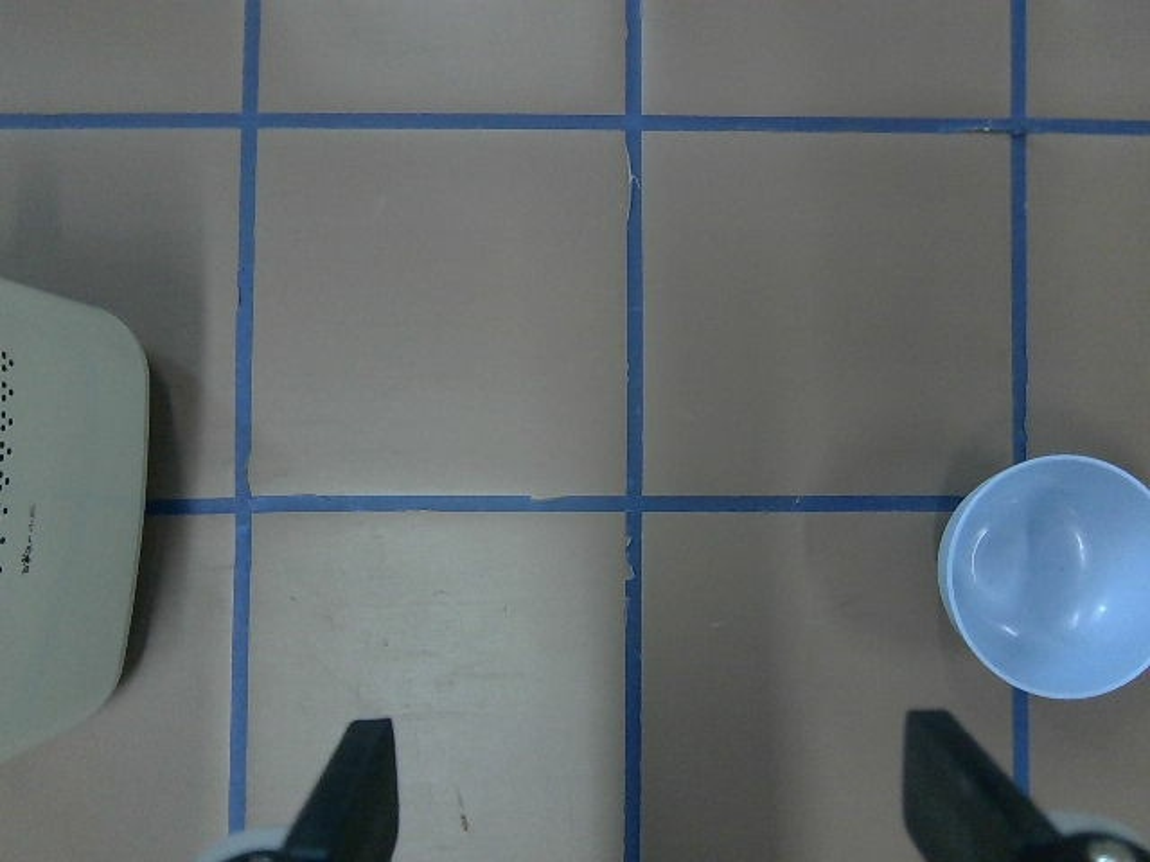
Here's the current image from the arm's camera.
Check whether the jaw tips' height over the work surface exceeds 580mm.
no
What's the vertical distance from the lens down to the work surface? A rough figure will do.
513mm
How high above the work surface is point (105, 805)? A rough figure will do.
0mm
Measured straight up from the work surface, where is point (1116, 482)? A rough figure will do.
51mm
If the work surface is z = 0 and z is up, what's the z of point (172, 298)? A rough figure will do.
0mm
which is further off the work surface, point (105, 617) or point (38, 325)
point (38, 325)
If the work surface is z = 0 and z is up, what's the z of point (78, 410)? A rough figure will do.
80mm
